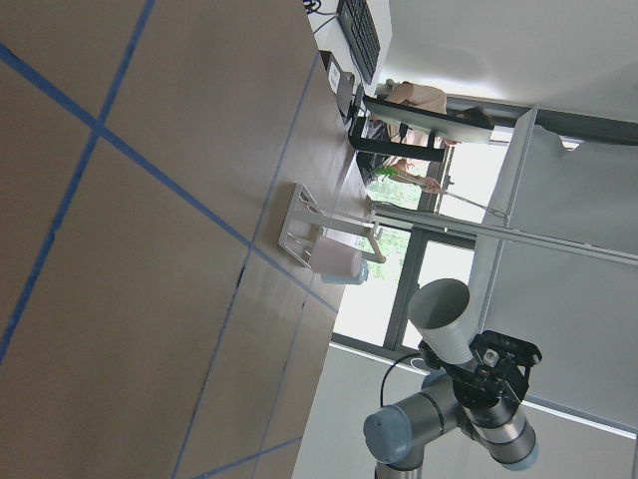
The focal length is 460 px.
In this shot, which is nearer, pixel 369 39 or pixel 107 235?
pixel 107 235

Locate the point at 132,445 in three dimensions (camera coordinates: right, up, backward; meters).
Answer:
(-0.240, -0.261, -0.593)

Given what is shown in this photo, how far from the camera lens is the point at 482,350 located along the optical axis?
701 millimetres

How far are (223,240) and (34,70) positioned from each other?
0.377 metres

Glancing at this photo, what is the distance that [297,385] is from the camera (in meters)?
1.263

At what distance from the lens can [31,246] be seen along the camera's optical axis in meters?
0.392

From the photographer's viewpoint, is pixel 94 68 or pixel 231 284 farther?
pixel 231 284

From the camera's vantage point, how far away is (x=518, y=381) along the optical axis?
0.741 metres

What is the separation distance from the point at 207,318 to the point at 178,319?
0.259ft

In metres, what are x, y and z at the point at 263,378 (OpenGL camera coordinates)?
(-0.121, -0.295, -1.003)

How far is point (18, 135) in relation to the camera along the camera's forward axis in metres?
0.358

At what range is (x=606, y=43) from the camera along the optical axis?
2242 millimetres

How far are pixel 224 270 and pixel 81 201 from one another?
31.8 centimetres

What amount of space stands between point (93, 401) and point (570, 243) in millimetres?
1370

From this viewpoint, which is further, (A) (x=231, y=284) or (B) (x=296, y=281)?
(B) (x=296, y=281)

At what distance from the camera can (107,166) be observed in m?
0.452

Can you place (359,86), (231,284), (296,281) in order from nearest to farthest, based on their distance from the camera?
(231,284) → (296,281) → (359,86)

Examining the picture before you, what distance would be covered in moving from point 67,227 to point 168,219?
149mm

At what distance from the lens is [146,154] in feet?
1.641

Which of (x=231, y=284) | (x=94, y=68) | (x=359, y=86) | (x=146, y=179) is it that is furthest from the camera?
(x=359, y=86)

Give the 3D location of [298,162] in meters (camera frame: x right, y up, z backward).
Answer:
(-0.041, 0.158, -0.916)

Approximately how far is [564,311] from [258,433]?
213.2 cm

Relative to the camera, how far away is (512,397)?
72.8 cm
